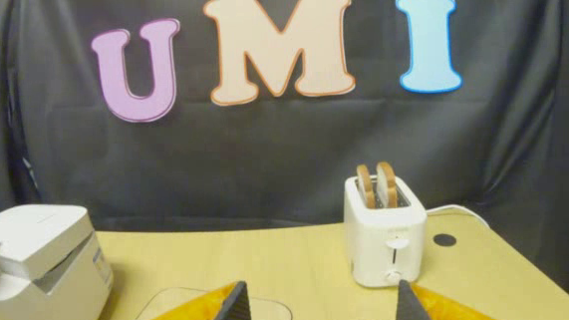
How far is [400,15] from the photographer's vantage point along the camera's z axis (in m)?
0.706

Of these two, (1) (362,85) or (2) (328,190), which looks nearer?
(1) (362,85)

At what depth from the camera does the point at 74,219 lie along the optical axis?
1.407 ft

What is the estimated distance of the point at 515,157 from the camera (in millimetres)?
746

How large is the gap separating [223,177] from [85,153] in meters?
0.436

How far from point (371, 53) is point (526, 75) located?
475 mm

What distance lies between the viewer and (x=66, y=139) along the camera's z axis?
788 mm

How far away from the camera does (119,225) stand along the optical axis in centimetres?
86.9

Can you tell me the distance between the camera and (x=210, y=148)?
814 millimetres

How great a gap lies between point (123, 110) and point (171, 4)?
335 millimetres

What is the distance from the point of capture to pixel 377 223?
1.556 ft

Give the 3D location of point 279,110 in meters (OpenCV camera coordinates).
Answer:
(-0.014, -0.141, 0.790)

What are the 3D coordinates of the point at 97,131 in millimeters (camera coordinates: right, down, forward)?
(-537, -91, 786)

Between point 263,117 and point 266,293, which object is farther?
point 263,117

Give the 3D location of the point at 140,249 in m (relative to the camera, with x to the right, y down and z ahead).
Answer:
(-0.357, 0.241, 0.686)

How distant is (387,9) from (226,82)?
0.461 meters

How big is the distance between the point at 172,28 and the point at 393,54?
567mm

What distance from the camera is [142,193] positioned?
845 millimetres

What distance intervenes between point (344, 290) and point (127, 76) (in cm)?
77.0

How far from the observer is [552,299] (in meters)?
0.362

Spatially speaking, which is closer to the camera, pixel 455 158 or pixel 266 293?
pixel 266 293
